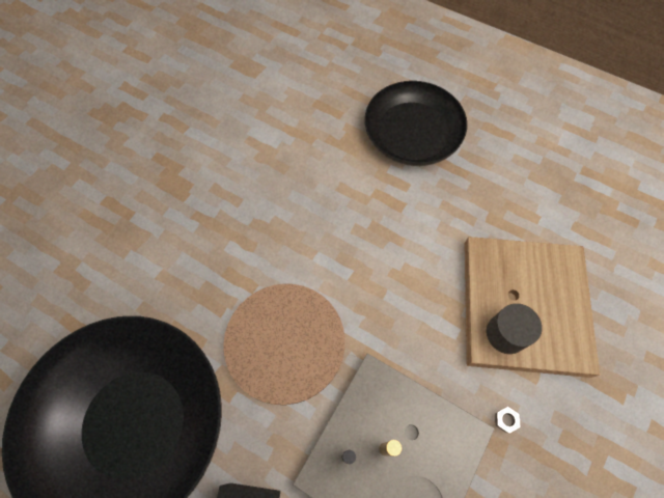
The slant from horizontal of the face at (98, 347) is 43 deg.
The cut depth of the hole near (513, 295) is 1 cm.
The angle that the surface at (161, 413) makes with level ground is 0 deg.
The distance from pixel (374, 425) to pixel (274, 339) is 11 cm.
